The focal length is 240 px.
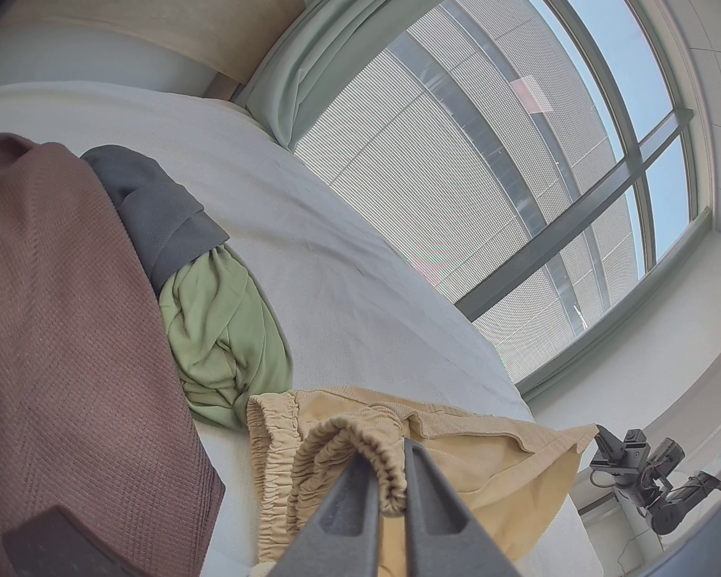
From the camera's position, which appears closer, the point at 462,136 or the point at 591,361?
the point at 462,136

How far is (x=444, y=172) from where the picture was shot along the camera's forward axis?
1066 mm

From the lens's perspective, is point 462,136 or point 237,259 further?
point 462,136

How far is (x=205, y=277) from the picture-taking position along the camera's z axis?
158mm

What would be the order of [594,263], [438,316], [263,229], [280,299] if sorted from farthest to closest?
1. [594,263]
2. [438,316]
3. [263,229]
4. [280,299]

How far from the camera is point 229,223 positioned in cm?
27.5

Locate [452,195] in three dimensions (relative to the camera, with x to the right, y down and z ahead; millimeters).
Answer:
(444, -470, 1125)

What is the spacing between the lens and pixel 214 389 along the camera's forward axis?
13.6 centimetres

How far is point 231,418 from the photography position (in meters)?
0.134

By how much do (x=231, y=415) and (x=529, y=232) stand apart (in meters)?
1.588

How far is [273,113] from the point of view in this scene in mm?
771

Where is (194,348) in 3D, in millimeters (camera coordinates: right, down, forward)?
(-102, 33, 130)

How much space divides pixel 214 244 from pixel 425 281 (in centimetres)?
98.1

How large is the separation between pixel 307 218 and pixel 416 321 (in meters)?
0.335

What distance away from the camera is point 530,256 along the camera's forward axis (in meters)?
1.201

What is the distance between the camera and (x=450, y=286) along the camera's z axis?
4.632 feet

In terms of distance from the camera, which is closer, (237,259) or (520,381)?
(237,259)

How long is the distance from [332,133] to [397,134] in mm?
278

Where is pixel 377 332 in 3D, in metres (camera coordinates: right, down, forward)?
(0.026, 0.068, 0.378)

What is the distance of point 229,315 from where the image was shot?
0.157 m

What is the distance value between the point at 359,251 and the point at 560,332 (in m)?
1.848

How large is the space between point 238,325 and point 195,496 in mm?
107

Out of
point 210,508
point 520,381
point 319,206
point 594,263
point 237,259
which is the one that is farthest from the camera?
point 520,381
